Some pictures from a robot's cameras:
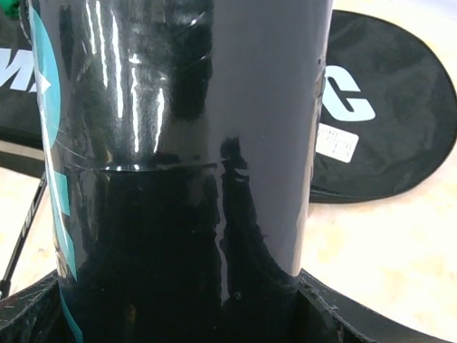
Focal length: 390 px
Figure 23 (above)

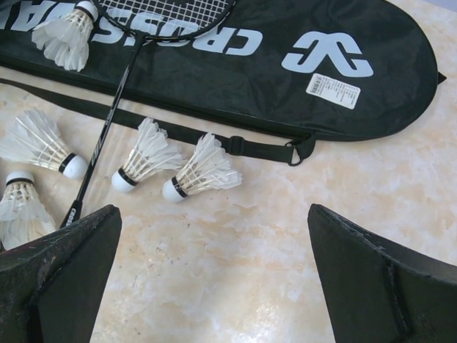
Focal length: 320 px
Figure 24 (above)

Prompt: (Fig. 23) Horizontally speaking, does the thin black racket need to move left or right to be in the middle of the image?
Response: Right.

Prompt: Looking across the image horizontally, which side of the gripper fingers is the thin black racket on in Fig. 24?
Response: Left.

